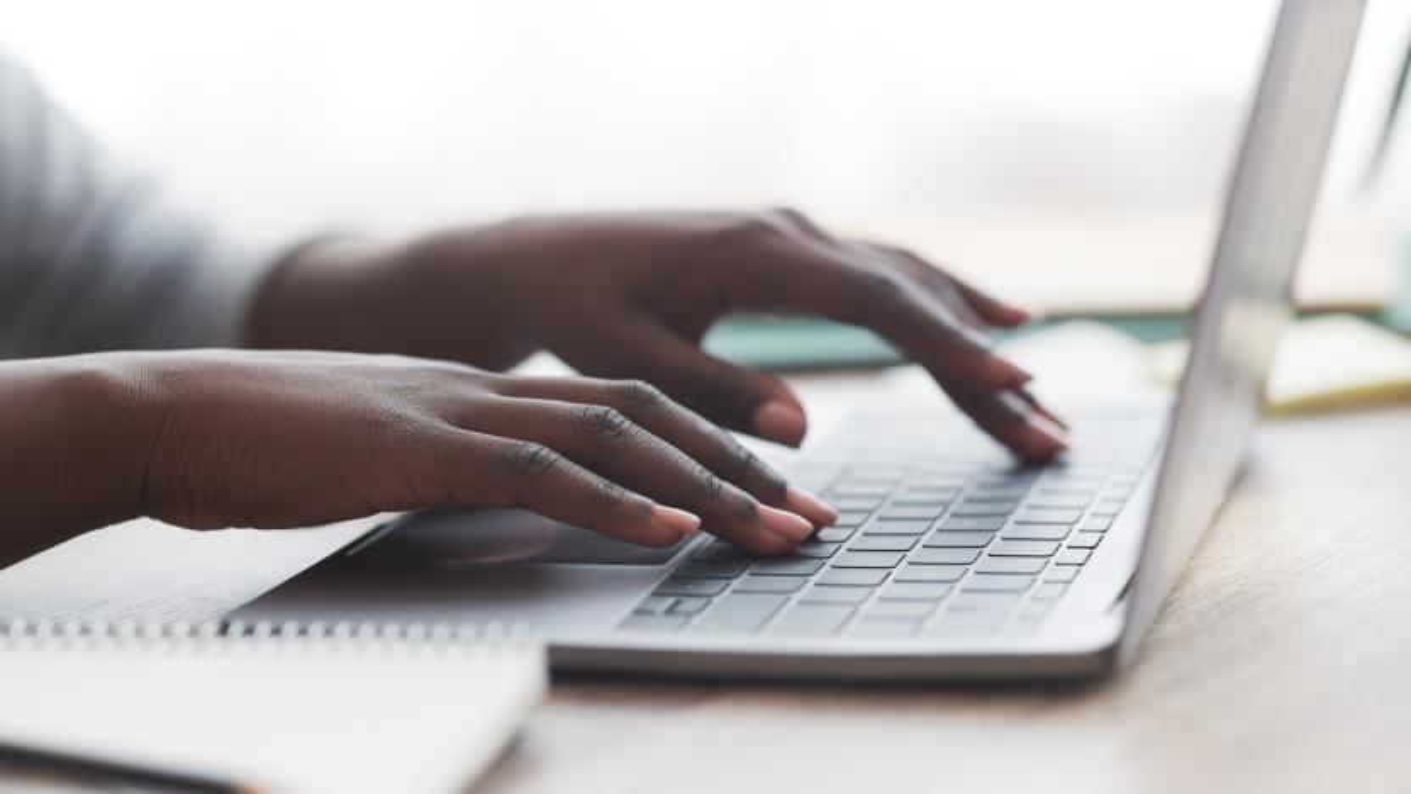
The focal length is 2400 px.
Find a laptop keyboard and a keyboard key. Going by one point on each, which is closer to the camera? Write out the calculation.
Laptop keyboard: pixel (921, 535), depth ≈ 59.2 cm
Keyboard key: pixel (740, 613), depth ≈ 53.4 cm
Comparison: 53.4 < 59.2
Answer: keyboard key
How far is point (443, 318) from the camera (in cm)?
78.4
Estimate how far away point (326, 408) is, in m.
0.593
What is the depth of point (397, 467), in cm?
58.2
